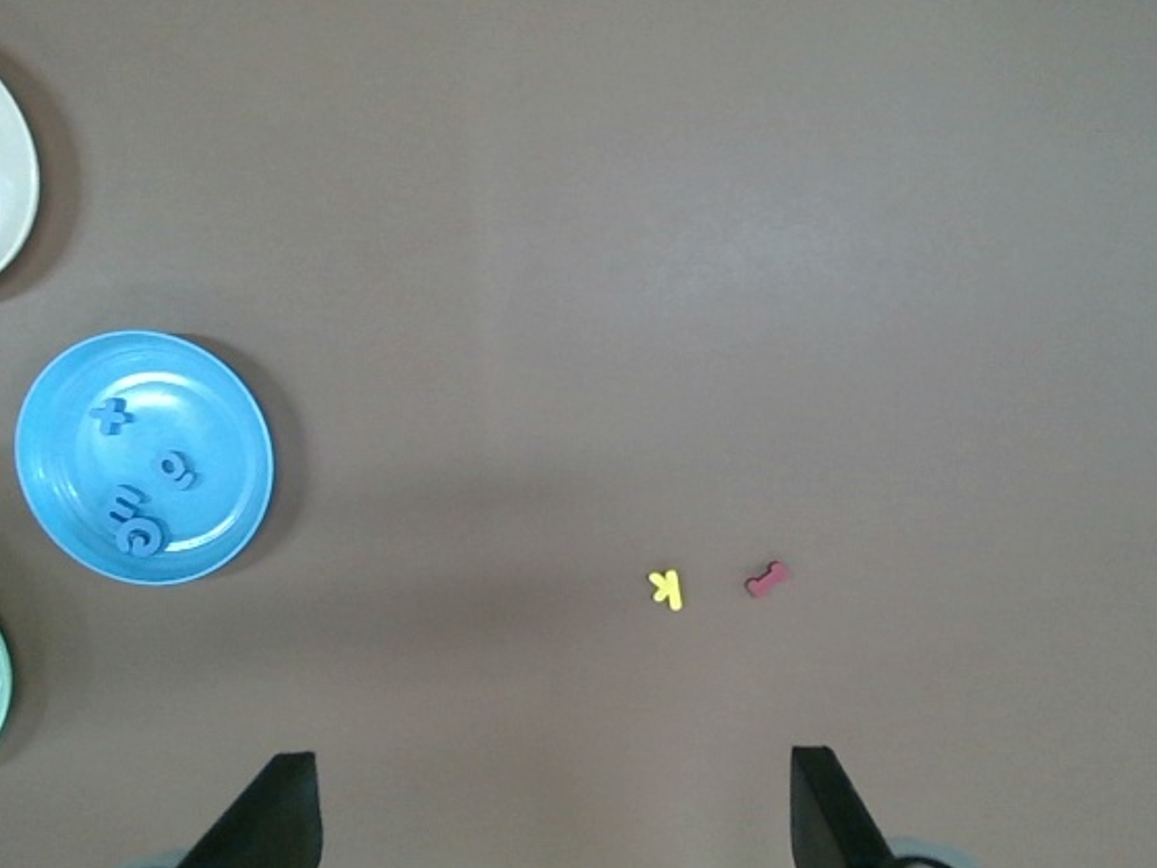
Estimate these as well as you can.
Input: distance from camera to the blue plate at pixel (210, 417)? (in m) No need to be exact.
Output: about 0.63 metres
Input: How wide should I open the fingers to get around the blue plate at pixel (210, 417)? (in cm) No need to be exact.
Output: about 20 centimetres
